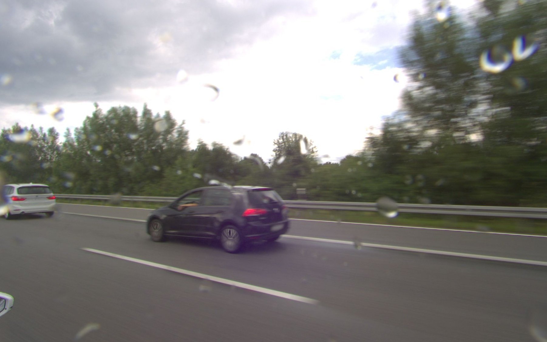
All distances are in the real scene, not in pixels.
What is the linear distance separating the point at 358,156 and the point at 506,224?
1089 centimetres

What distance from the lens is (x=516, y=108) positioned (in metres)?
10.5

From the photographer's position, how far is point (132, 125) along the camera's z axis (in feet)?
92.5

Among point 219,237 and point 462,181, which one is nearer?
point 219,237

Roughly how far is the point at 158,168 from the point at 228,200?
24580 mm

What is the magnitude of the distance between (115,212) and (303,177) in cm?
1062

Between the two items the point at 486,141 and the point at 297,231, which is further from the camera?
the point at 486,141

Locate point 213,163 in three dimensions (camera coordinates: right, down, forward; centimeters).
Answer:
(-415, -51, 2077)

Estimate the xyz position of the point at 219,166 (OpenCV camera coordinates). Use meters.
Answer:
(-3.80, -0.31, 21.12)

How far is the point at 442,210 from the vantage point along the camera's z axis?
10.3 metres

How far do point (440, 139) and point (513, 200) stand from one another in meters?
3.28

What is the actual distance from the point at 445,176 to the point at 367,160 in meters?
5.27

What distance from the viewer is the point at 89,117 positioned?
33811 millimetres

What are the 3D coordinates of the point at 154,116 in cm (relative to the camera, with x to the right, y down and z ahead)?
(-1190, -521, 3015)

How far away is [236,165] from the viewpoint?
21990mm

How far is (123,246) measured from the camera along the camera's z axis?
24.2ft

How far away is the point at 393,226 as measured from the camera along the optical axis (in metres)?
10.4

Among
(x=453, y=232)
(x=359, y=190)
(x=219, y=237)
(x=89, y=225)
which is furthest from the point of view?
(x=359, y=190)

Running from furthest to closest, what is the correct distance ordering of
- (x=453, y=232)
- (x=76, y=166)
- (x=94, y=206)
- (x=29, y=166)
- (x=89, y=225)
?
1. (x=29, y=166)
2. (x=76, y=166)
3. (x=94, y=206)
4. (x=89, y=225)
5. (x=453, y=232)

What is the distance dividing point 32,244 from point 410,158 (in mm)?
14408

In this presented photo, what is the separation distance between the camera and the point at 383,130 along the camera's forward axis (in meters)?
16.3

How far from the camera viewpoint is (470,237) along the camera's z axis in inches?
324

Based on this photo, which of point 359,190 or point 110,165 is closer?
point 359,190
